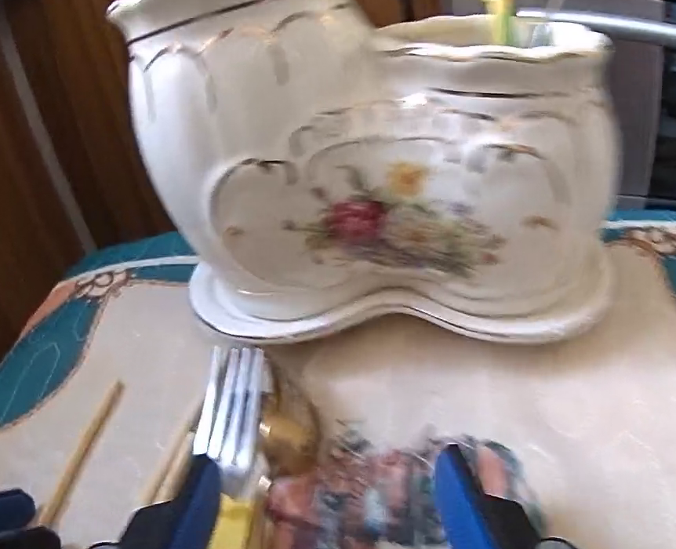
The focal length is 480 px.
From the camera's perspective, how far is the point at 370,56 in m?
0.140

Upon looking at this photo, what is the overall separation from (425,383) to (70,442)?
0.501ft

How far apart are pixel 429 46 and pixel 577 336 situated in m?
0.127

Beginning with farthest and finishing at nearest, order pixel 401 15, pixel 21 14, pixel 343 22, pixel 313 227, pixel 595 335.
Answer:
pixel 21 14 → pixel 401 15 → pixel 595 335 → pixel 313 227 → pixel 343 22

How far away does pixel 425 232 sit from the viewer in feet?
0.504

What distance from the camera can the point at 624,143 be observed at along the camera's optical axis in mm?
406

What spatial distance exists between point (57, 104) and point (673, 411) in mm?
617

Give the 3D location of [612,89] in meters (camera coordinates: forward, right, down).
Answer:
(0.378, 0.254, -0.182)

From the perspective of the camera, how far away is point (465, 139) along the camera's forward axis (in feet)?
0.429

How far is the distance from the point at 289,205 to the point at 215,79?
0.151 ft

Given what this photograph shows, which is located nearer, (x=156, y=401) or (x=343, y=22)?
(x=343, y=22)

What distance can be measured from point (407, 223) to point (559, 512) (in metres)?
0.104

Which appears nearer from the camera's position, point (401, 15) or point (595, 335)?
point (595, 335)

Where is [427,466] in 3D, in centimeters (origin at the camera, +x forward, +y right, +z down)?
(14.8, 3.0, 6.2)

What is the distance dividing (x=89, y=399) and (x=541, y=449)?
0.192 metres

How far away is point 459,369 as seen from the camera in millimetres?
179

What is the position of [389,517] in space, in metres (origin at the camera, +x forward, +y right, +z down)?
(0.136, 0.016, 0.075)

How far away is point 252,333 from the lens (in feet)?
0.604

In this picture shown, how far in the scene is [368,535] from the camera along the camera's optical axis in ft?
0.431

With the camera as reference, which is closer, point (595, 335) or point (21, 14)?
point (595, 335)

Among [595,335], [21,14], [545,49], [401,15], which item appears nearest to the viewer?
[545,49]

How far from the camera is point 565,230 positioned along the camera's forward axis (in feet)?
0.463

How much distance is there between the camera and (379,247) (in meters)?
0.167
